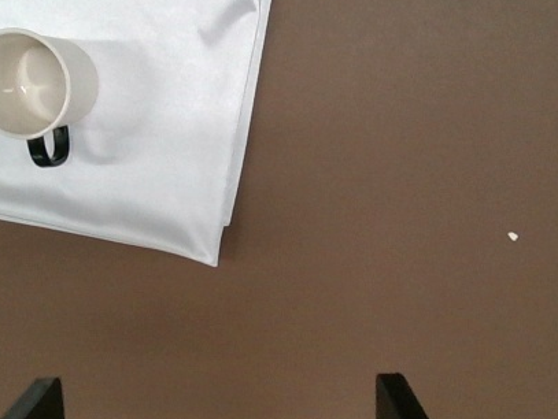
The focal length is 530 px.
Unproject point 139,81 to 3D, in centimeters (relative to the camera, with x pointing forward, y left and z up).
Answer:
(52.3, 14.1, 12.9)

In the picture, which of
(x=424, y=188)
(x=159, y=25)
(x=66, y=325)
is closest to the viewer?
(x=159, y=25)

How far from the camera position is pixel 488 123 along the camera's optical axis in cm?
52.9

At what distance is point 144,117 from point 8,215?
0.183 m

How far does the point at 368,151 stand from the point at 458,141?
0.090 m

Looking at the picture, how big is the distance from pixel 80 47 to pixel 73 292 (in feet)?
0.867

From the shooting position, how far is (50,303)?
58.5 centimetres

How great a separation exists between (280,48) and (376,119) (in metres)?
0.118

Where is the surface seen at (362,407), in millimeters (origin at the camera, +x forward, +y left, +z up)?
(608, -93, -222)

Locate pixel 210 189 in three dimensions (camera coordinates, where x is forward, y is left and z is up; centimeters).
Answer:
(54.4, 7.1, 2.1)

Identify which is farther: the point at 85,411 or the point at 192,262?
the point at 85,411

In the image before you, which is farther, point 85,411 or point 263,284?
point 85,411

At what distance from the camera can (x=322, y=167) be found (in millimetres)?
543

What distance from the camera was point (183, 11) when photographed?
50.4cm

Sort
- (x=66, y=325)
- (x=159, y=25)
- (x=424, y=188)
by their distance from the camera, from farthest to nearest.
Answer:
1. (x=66, y=325)
2. (x=424, y=188)
3. (x=159, y=25)

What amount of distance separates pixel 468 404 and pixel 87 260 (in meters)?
0.450

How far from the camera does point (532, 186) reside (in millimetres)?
543

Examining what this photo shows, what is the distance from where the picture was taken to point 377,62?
516mm

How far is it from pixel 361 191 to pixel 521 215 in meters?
0.166

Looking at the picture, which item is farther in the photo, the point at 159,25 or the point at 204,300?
the point at 204,300

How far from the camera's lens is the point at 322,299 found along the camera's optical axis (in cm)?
57.7

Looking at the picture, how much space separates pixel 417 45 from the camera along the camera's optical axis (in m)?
0.512

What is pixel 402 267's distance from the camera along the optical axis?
567 mm
